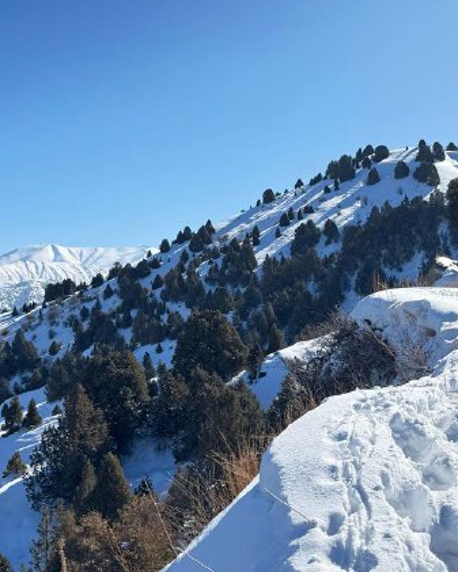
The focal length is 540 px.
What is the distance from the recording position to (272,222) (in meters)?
72.5

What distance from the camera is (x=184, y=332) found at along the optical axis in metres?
36.1

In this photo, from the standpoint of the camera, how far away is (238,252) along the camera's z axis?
60.7m

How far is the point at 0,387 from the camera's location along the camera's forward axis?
182 feet

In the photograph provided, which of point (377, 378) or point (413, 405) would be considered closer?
point (413, 405)

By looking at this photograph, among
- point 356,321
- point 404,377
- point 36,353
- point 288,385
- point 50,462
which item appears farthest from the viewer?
point 36,353

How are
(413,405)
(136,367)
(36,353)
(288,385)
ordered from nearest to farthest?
1. (413,405)
2. (288,385)
3. (136,367)
4. (36,353)

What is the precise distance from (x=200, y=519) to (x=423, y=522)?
11.7 feet

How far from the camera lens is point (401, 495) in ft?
13.4

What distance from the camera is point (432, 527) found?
3772 mm

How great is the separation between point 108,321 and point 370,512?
55.6 metres

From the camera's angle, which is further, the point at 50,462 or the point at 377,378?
the point at 50,462

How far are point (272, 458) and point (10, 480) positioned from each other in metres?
31.0

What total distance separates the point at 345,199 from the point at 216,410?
4808 cm

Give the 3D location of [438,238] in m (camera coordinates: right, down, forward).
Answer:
(19.42, -4.50, 49.92)

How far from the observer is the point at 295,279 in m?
51.8

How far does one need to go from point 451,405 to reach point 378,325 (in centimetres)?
372

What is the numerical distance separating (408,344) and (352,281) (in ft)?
144

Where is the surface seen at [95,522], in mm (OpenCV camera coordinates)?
(-3579, 6309, 15207)

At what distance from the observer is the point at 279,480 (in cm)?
449

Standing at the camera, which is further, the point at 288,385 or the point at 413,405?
the point at 288,385

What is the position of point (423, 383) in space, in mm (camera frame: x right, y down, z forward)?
(2152, 1066, 6096)

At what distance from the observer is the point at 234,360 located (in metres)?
34.6
